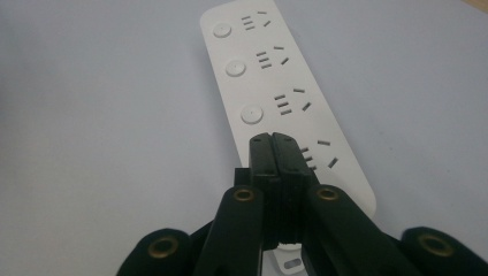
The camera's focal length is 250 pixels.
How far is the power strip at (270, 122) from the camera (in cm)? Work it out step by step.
Actual span ≈ 6.7 cm
Endpoints: (235, 140), (323, 96)
Span in the image = √((323 - 235)² + (140 - 96)²) = 98 px
Depth = focal length · actual span / span in the image = 250 · 6.7 / 98 = 17.1 cm
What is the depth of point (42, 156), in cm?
20.9
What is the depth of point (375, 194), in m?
0.17
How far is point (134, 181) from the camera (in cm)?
19.2
